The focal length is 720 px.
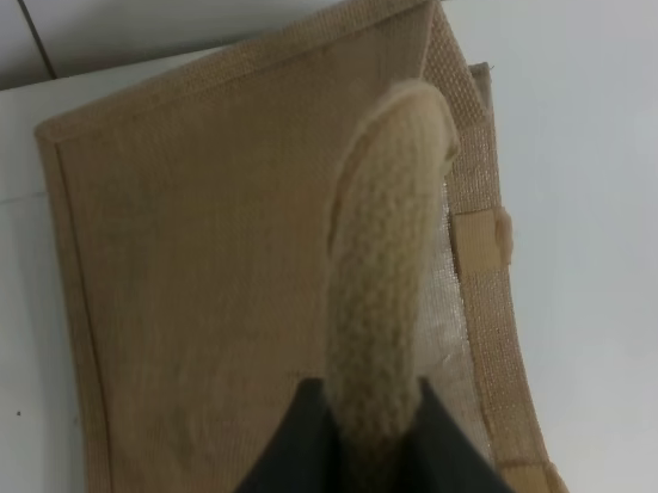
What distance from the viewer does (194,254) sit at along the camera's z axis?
425 mm

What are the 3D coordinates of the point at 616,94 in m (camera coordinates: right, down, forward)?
(0.210, -0.110, 0.532)

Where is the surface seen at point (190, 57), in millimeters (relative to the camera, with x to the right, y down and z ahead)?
(-98, -134, 517)

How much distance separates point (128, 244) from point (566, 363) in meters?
0.29

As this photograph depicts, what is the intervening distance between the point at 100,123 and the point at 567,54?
33.2 cm

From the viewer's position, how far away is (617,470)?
0.48m

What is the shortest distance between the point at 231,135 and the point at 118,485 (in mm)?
219

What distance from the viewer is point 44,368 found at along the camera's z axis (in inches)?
18.20

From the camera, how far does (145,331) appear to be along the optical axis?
1.434 feet

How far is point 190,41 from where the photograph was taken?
1.709 feet

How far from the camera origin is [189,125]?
430 mm

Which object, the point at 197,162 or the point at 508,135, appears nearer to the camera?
the point at 197,162

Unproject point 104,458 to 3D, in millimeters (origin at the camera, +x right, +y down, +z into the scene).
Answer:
(-136, 128, 444)

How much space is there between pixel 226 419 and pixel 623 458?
0.26m

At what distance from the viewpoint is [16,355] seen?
0.46 meters

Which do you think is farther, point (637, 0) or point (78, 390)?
point (637, 0)

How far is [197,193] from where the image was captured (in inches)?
16.76

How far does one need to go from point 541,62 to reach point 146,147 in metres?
0.29

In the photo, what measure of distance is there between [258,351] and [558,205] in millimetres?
241

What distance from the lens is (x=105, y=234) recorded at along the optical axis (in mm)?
450

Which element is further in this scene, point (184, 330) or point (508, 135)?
point (508, 135)
